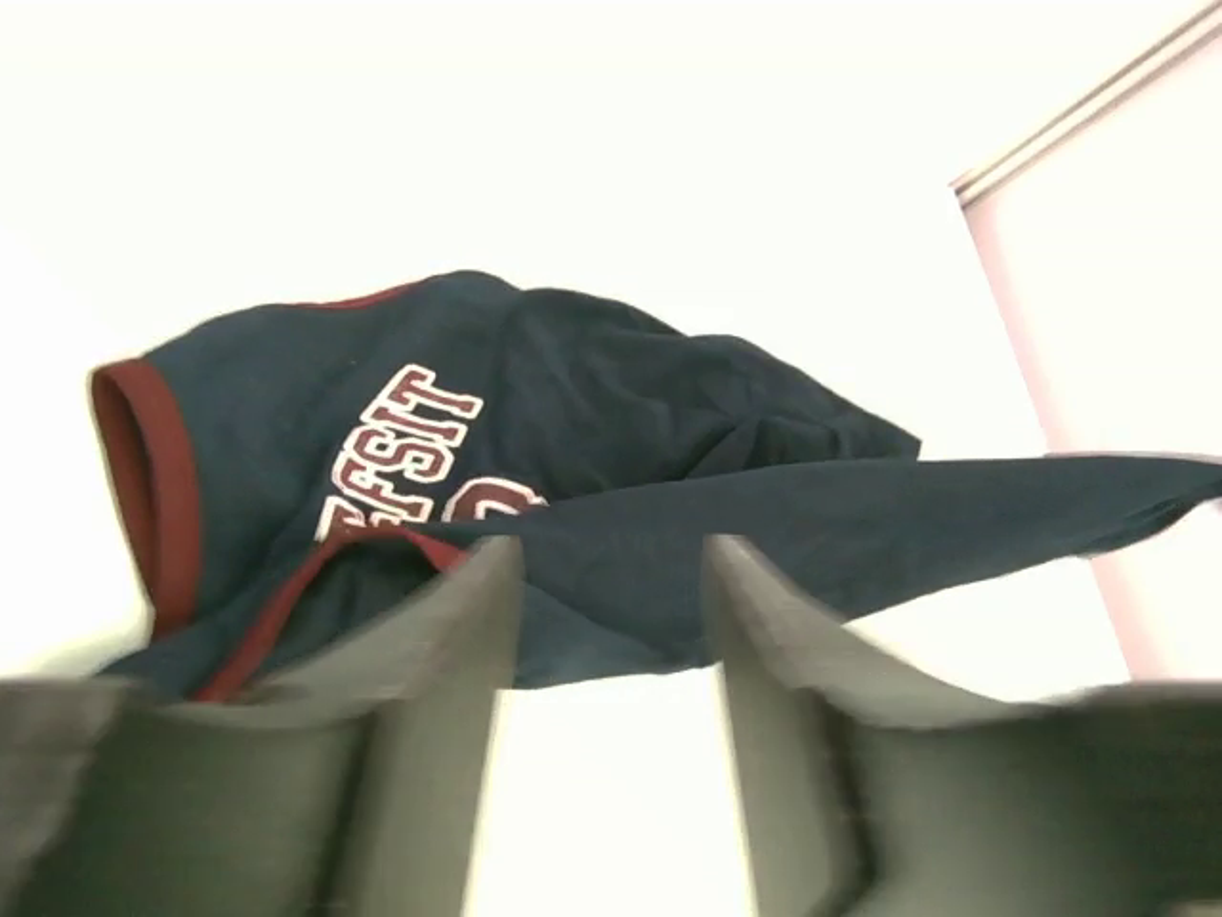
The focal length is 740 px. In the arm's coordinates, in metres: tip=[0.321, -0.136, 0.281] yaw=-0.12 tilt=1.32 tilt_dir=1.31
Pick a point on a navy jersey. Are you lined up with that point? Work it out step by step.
Navy jersey: at (312, 457)
Going straight down, the gripper lands at: (353, 671)
Error right in the image ≈ -0.036 m
Error up in the image ≈ 0.102 m
Image right, in the arm's axes = (cos(yaw), sin(yaw)) = (cos(-0.12), sin(-0.12)) = (0.993, -0.120)
Image up, in the arm's axes = (-sin(yaw), cos(yaw)) = (0.120, 0.993)
Move = error right · image right + error up · image up = -0.036 · (0.993, -0.120) + 0.102 · (0.120, 0.993) = (-0.024, 0.106) m
Goal = tip + move = (0.321, -0.136) + (-0.024, 0.106) = (0.297, -0.030) m
Distance to move = √((-0.024)² + 0.106²) = 0.109 m
Lined up (within 0.02 m)? 0.109 ≥ 0.02, so no
